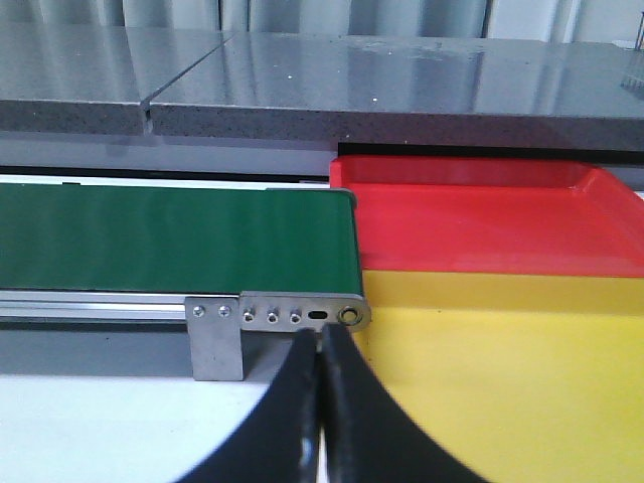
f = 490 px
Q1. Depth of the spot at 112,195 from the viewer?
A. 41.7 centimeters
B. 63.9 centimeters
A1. A. 41.7 centimeters

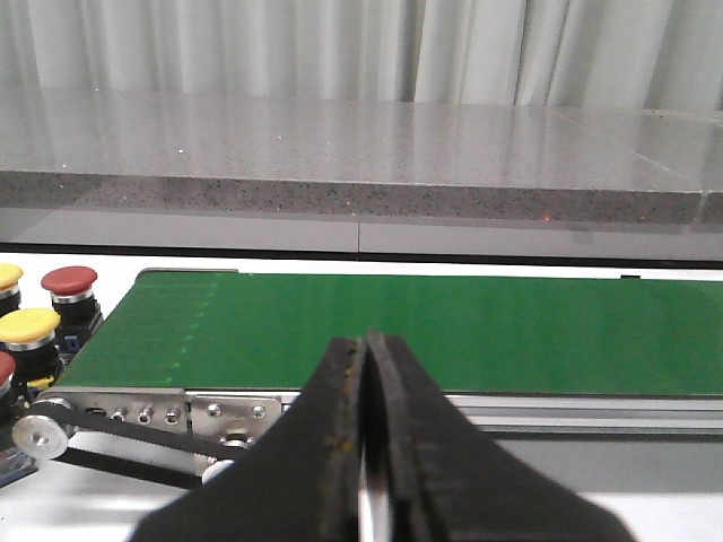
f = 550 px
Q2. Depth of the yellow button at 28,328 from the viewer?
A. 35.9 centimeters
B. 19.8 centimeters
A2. A. 35.9 centimeters

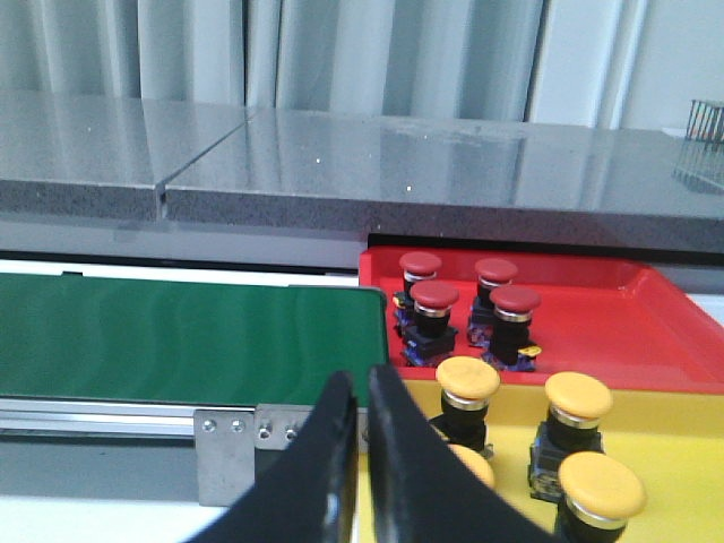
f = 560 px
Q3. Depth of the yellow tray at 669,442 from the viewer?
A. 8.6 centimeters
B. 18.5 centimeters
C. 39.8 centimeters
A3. C. 39.8 centimeters

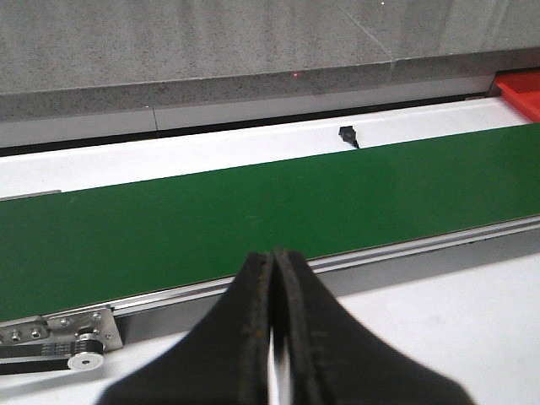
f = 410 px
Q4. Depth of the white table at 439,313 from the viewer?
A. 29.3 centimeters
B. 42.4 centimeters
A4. B. 42.4 centimeters

